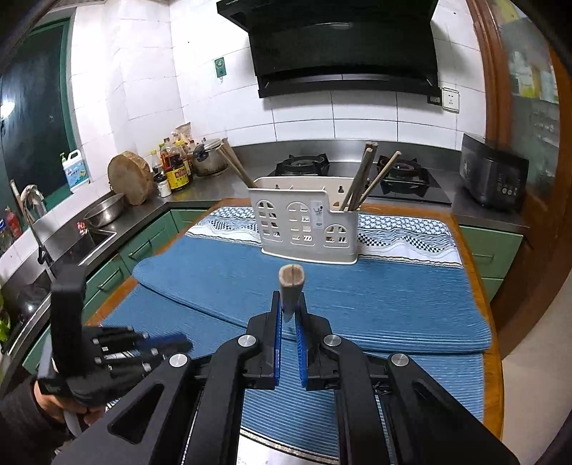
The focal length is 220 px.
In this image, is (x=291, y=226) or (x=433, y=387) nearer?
(x=433, y=387)

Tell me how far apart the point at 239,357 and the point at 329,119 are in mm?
1151

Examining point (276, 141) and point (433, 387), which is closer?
point (433, 387)

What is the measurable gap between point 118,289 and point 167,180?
741 millimetres

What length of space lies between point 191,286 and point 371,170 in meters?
0.852

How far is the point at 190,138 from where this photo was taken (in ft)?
4.174

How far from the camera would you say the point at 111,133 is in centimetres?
92.1

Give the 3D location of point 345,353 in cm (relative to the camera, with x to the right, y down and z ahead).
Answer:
(2.2, 4.1, 7.2)

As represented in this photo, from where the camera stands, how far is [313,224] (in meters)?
0.362

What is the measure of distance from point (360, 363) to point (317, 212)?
295 millimetres

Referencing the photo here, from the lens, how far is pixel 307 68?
793 mm

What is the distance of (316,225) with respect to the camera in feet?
1.185

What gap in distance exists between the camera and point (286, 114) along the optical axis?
102.9 cm

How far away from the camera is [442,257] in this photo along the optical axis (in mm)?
351

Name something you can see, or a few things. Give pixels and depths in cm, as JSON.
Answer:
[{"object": "utensil holder", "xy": [304, 229], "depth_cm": 37.5}]

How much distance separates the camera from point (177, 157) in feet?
3.222

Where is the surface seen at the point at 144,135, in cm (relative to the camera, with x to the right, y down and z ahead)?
(-80.9, -61.9, 96.3)

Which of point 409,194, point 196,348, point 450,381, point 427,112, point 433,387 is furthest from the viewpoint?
point 427,112
